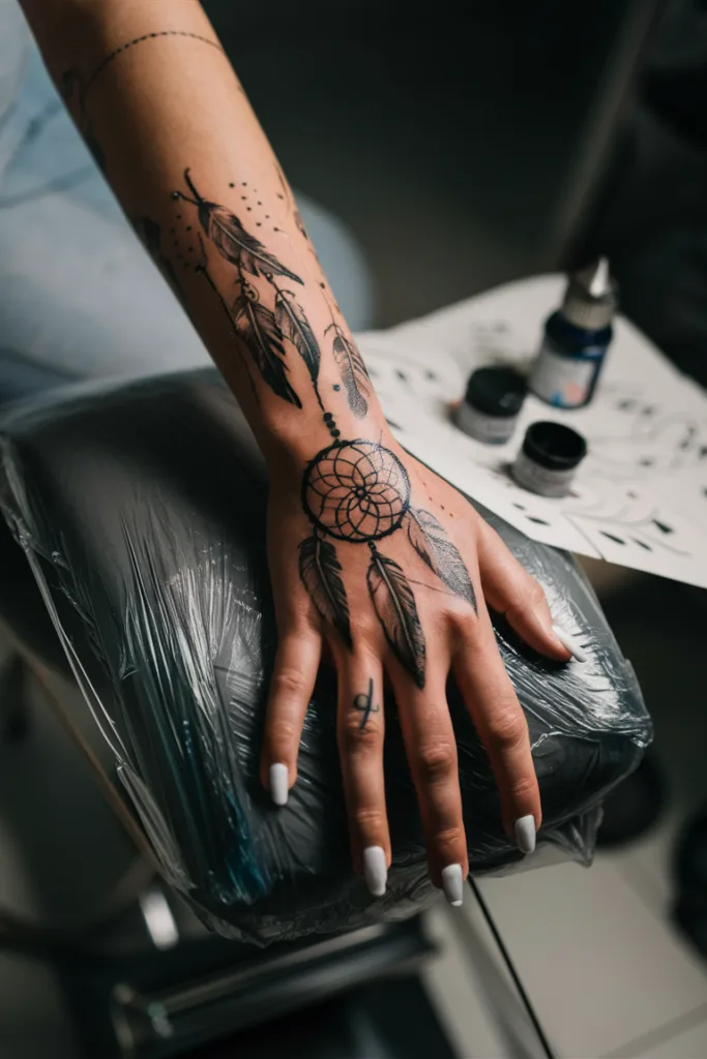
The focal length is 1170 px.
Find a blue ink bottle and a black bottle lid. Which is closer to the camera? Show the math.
Blue ink bottle: pixel (576, 340), depth ≈ 73.4 cm
Black bottle lid: pixel (554, 446), depth ≈ 65.9 cm
Depths: 65.9 < 73.4
Closer: black bottle lid
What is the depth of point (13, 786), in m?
0.91
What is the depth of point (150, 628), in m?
0.53
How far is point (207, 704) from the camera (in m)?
0.52
